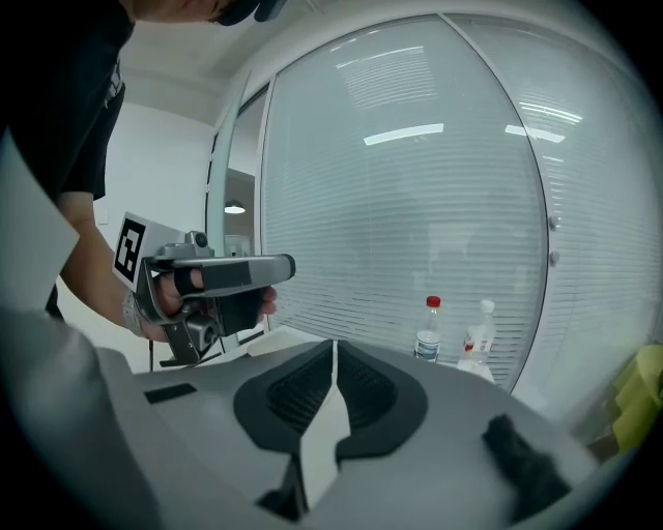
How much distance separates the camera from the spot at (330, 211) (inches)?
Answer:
21.5 inches
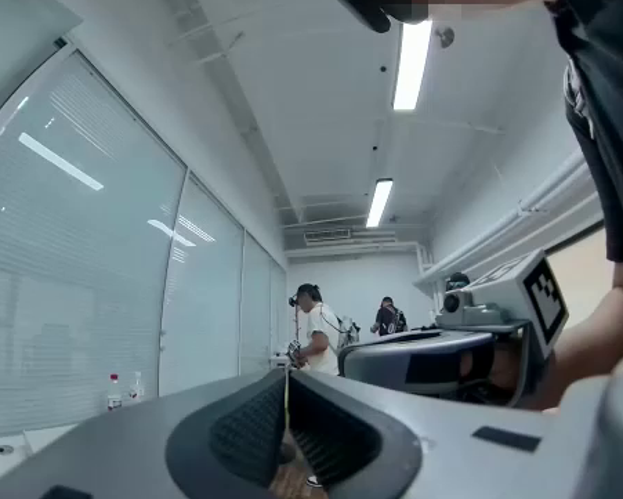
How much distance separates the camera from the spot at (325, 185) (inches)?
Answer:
135.7 inches
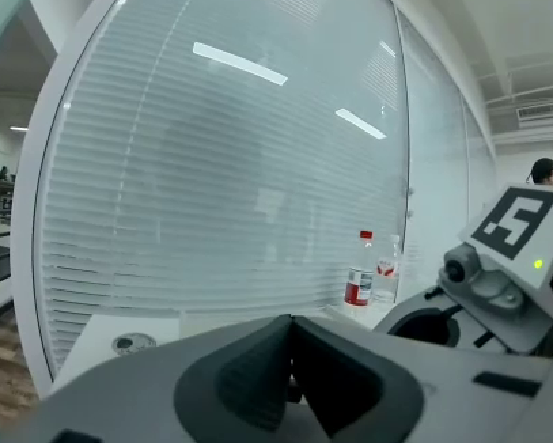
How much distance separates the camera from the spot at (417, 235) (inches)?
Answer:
32.1 inches
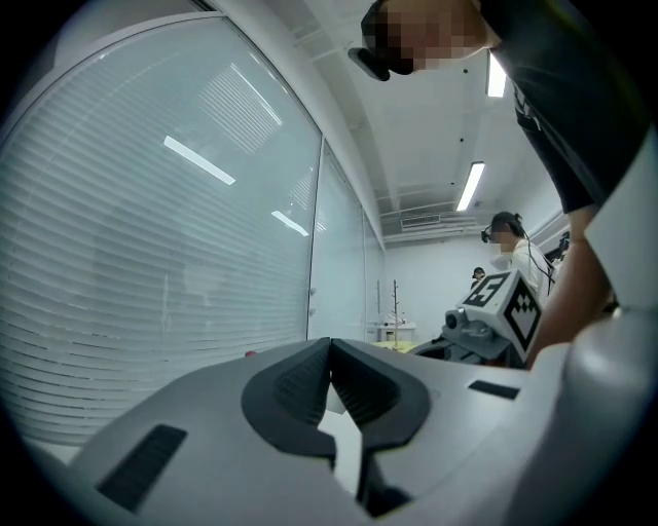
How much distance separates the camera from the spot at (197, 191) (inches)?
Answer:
12.3 inches
